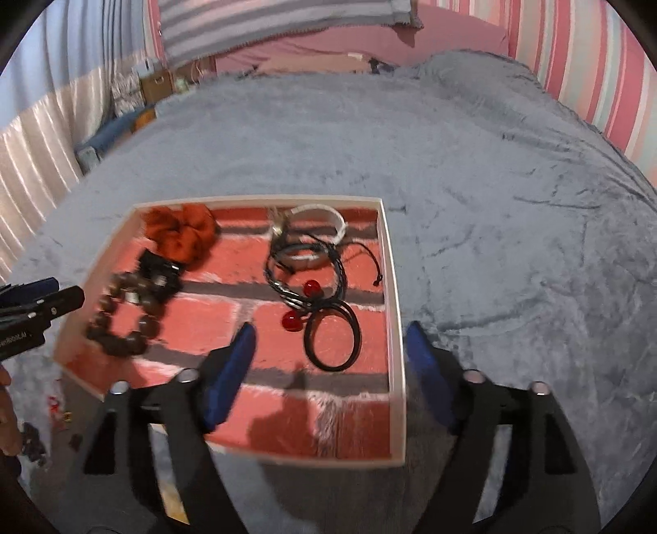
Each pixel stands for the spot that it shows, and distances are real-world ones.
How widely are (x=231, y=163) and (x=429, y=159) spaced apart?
0.34 metres

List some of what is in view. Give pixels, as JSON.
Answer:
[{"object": "white band", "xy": [324, 217]}]

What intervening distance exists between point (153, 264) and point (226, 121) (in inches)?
20.34

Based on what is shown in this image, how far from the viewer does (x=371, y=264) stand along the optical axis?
0.24 meters

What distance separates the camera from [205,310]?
0.21m

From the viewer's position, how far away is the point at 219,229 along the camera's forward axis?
0.28 m

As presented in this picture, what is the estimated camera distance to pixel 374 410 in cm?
15.6

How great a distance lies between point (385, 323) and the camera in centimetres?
20.1

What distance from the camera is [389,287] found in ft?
0.67

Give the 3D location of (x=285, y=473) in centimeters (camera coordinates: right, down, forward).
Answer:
(-2.9, 14.4, 12.6)

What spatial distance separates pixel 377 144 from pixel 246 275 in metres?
0.34

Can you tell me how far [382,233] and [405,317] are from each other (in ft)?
0.28

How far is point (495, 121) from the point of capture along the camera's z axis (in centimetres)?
50.7

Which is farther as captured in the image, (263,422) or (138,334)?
(138,334)

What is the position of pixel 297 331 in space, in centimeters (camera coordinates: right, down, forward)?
(-2.5, 5.7, 19.9)

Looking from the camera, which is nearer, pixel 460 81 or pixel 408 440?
pixel 408 440

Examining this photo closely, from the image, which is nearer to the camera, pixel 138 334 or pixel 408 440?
pixel 408 440

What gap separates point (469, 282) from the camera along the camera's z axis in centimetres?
22.7
